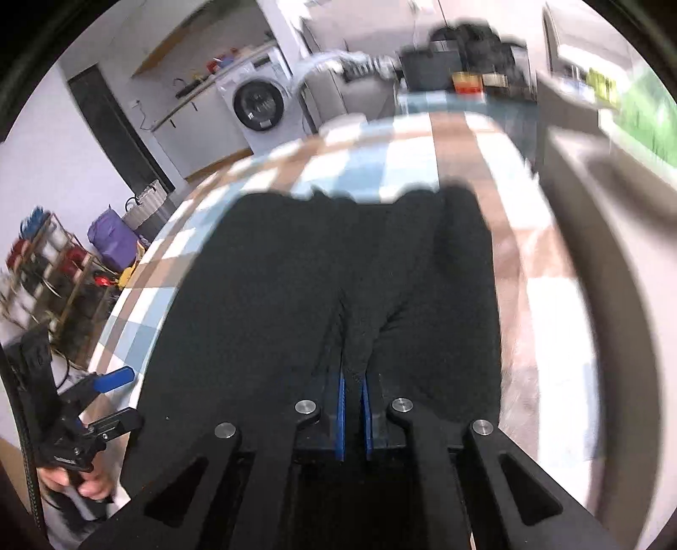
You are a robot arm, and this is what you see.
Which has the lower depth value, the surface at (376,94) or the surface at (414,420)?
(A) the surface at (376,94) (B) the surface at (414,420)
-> (B)
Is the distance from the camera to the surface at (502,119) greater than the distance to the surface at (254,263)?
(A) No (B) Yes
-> (B)
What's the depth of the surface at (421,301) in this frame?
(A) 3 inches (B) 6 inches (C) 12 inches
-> (B)
